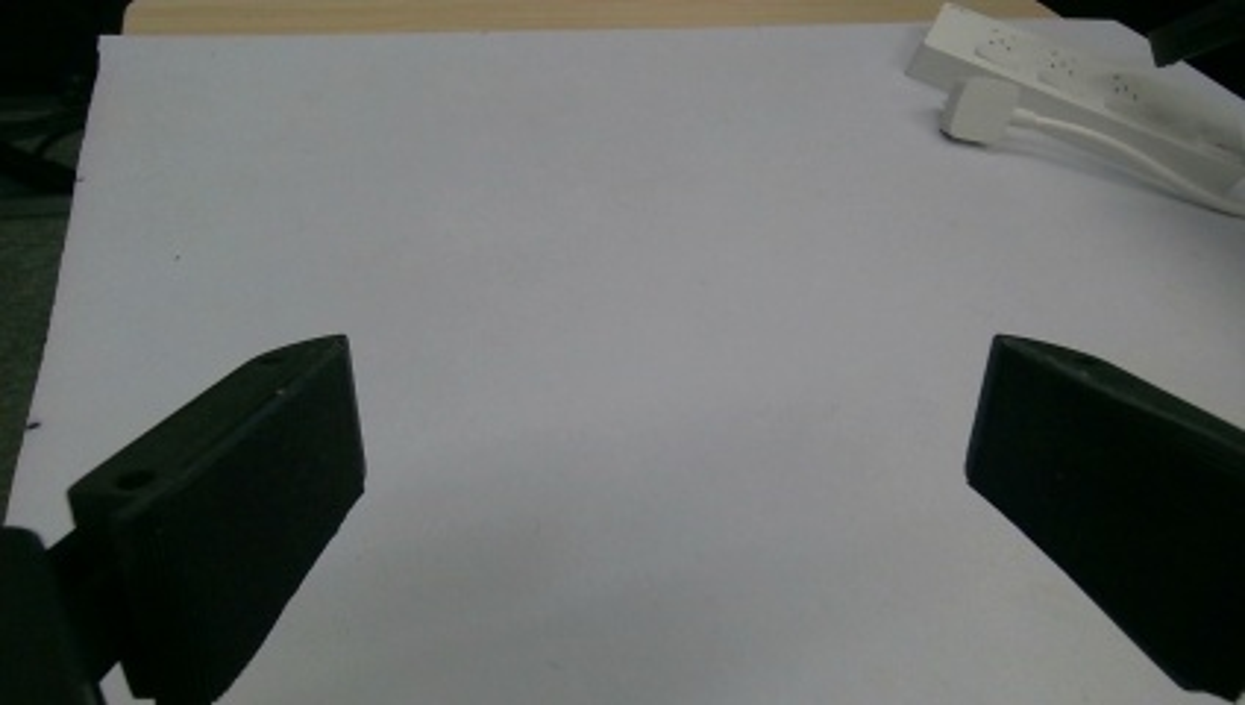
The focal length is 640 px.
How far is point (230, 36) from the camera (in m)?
0.348
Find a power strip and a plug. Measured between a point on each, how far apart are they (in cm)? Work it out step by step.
Power strip: at (1087, 92), depth: about 42.3 cm
Plug: at (982, 101), depth: about 38.8 cm
Gap in the image plane: about 9.3 cm
Depth gap = 42.3 - 38.8 = 3.5 cm
Distance = sqrt(gap in the image plane^2 + depth gap^2) = sqrt(9.3^2 + 3.5^2) = 9.9 cm
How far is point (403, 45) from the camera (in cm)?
37.0
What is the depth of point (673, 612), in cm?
19.7
